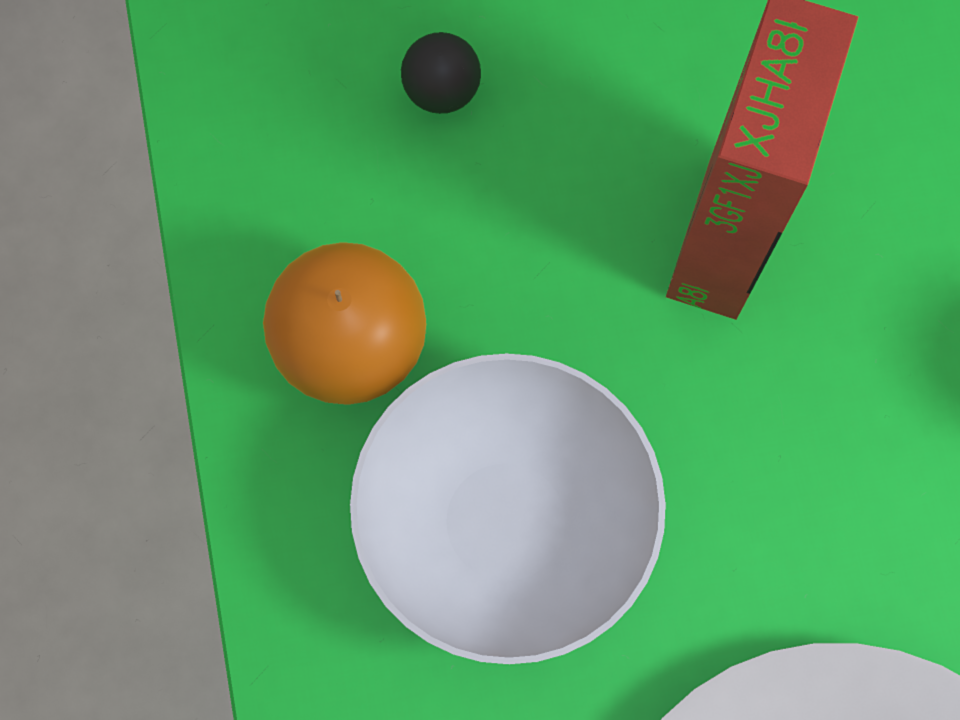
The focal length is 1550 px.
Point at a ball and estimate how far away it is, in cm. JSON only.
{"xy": [440, 72], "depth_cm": 80.5}
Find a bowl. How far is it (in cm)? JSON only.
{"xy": [507, 508], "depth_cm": 77.7}
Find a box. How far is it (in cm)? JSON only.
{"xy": [762, 153], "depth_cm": 64.3}
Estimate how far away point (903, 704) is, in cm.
74.0
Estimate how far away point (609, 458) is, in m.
0.768
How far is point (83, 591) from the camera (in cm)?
150.3
